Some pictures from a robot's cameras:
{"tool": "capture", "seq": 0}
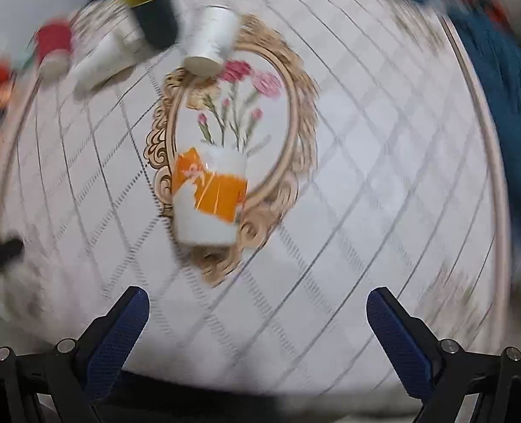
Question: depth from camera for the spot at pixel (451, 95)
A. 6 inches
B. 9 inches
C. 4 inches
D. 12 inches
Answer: D.

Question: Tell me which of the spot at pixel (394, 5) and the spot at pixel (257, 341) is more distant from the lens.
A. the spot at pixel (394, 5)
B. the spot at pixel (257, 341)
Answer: A.

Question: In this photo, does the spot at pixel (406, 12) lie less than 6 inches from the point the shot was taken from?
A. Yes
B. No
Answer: B.

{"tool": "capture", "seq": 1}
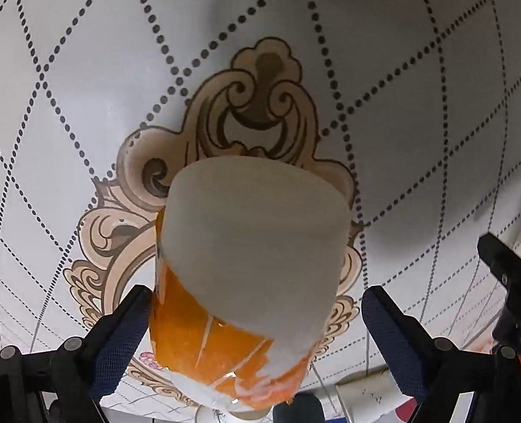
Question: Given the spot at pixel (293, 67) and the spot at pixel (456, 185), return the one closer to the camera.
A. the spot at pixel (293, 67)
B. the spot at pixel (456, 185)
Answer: A.

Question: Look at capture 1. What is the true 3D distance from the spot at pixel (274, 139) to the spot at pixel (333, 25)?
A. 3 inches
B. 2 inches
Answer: B.

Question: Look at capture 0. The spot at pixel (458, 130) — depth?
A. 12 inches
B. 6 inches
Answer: A.

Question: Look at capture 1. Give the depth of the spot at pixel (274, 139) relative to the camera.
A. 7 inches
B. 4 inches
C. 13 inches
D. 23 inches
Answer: B.

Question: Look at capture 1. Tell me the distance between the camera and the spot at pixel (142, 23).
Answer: 3 inches

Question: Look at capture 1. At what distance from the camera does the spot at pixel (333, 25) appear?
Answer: 3 inches

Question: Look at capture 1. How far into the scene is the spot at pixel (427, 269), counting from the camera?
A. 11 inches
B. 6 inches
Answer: B.

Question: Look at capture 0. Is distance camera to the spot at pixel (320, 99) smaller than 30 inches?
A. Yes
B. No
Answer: A.

